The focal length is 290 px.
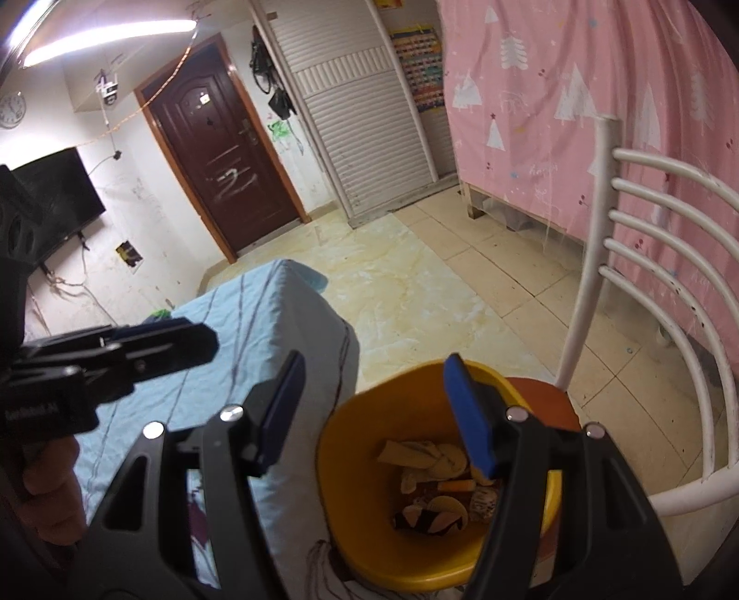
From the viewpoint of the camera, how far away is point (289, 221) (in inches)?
100.73

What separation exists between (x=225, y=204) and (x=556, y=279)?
2.585 metres

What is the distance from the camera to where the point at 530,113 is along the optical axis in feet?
2.751

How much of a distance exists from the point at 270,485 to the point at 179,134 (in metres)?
2.756

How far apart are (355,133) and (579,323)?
5.975ft

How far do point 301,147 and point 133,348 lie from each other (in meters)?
2.500

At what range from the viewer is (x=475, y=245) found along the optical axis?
1.458m

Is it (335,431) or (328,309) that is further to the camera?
(328,309)

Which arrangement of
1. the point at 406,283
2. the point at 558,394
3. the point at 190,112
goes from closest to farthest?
the point at 558,394 < the point at 406,283 < the point at 190,112

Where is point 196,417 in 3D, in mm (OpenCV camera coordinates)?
(-154, 110, 195)

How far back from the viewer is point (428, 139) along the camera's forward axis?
6.199 ft

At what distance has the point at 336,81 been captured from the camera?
1466 mm

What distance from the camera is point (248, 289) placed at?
1.061ft

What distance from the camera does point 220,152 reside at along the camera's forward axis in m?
2.019

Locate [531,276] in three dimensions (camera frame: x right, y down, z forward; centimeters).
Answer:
(71.9, -6.6, 115.5)

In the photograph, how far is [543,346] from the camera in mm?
898

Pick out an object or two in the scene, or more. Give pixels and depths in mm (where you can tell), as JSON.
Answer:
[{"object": "brown door", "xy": [222, 153], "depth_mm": 2028}, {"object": "orange tube", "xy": [457, 486], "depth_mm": 330}, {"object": "white slatted chair", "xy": [645, 262]}, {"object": "patterned wrapper", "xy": [483, 501], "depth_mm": 296}, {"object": "bin", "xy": [351, 545]}]

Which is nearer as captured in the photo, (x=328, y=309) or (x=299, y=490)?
(x=299, y=490)
